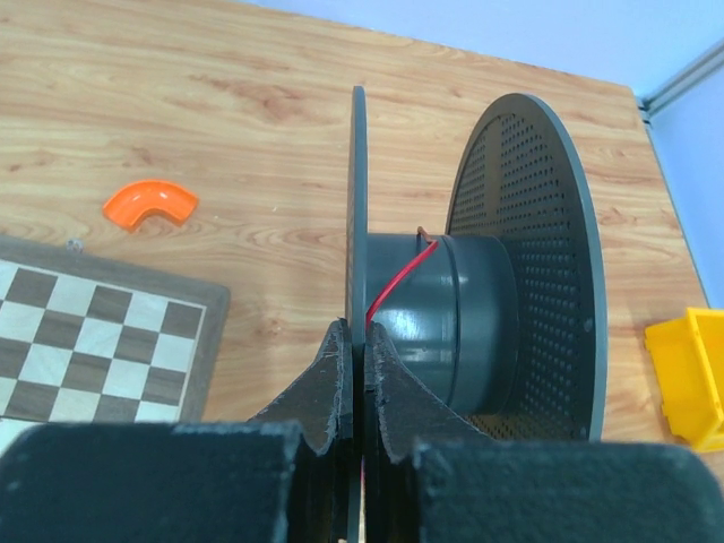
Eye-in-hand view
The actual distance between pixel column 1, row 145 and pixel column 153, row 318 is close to 23 centimetres.
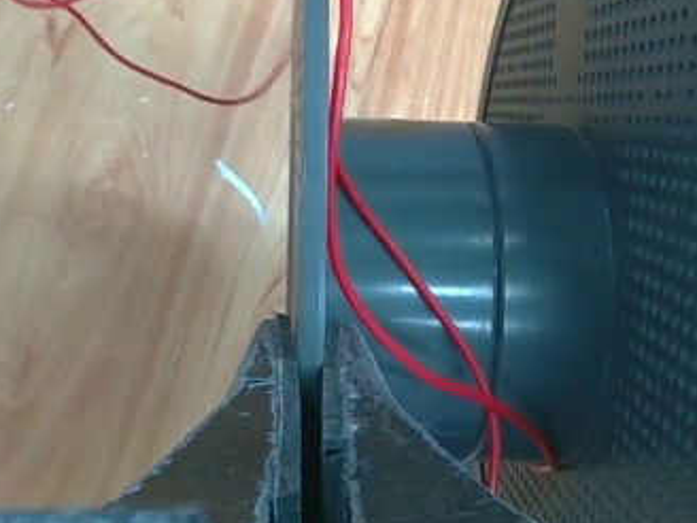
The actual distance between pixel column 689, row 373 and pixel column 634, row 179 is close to 4 centimetres.
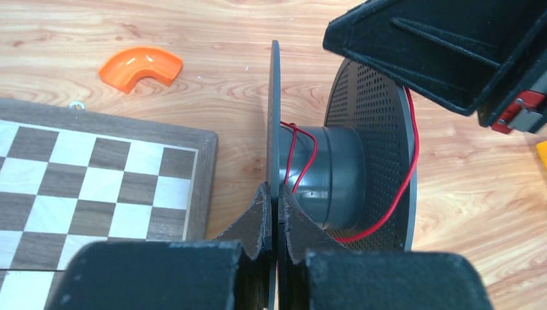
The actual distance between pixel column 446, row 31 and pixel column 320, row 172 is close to 10 centimetres.
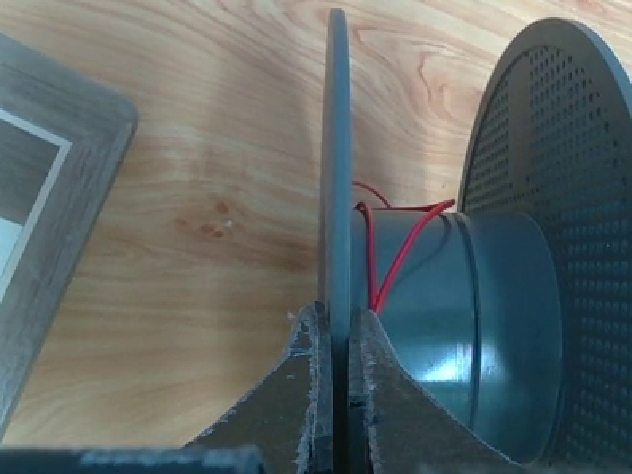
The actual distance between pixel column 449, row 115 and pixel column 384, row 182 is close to 6 centimetres.
